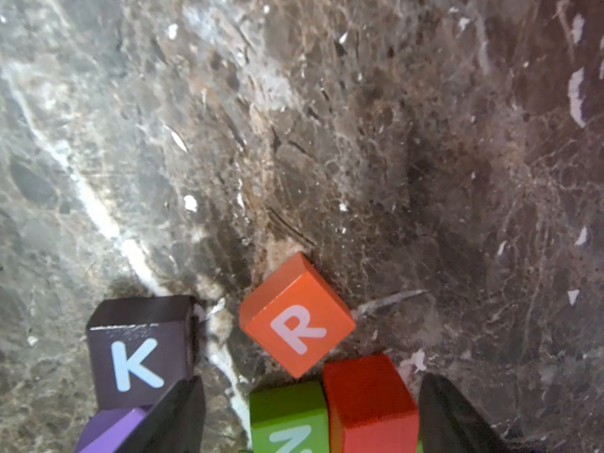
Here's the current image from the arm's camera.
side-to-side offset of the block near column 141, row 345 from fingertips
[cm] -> 5.2 to the left
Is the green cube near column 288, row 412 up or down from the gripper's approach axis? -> down
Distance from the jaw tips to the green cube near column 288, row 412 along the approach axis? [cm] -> 2.1
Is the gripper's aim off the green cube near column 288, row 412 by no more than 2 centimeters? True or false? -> False
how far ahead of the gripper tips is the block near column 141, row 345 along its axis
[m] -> 0.015
